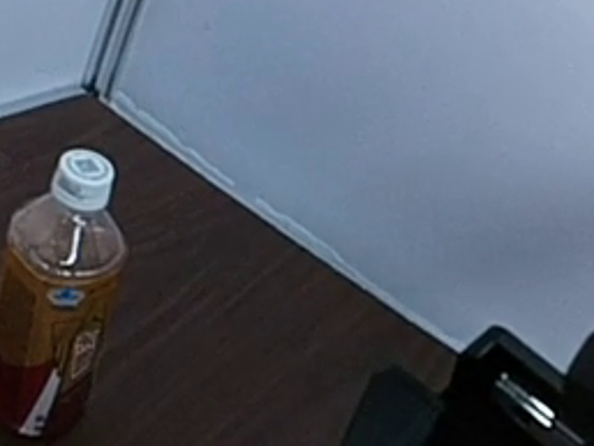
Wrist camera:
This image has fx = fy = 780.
Measured from the camera, point (451, 412) is 0.195 metres away.
The distance between the lens and point (5, 317) is 0.417 metres.
Point (387, 380) has a depth from the camera of 0.182 metres.
The z-distance from the camera to point (447, 63) is 0.695 metres.
Of point (407, 139) and point (47, 206), nearest the camera position is point (47, 206).
